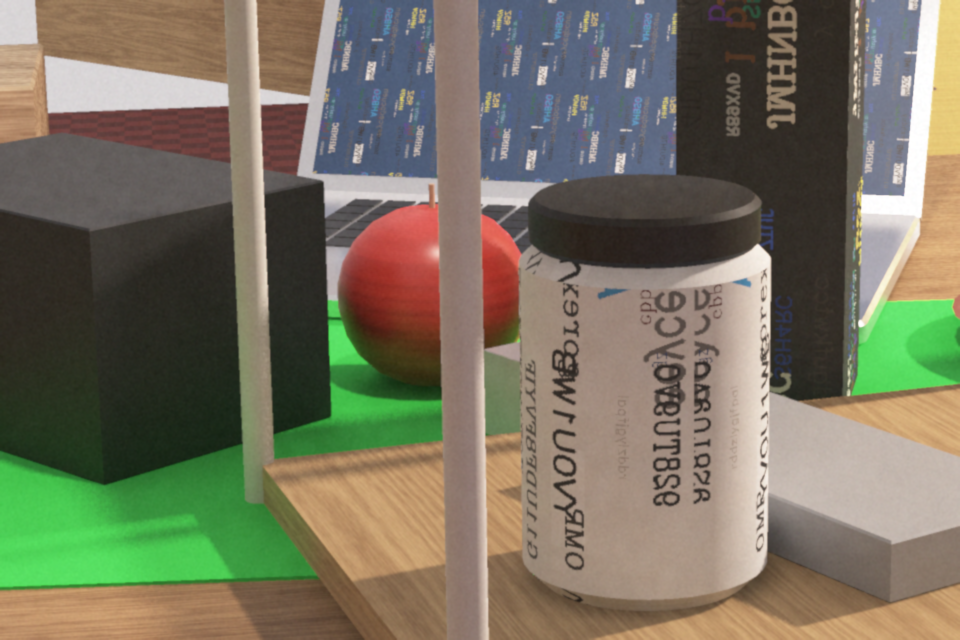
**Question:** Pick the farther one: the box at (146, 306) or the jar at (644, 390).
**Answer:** the box

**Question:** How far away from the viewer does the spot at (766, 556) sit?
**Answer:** 31 in

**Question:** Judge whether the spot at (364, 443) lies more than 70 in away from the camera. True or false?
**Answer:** false

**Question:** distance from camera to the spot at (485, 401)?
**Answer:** 39 in

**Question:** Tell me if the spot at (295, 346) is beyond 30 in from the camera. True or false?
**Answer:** true

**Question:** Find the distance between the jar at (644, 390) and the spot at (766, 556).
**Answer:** 3 in

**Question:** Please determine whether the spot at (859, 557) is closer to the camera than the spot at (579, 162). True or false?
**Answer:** true

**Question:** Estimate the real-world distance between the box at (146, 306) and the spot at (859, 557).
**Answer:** 12 in

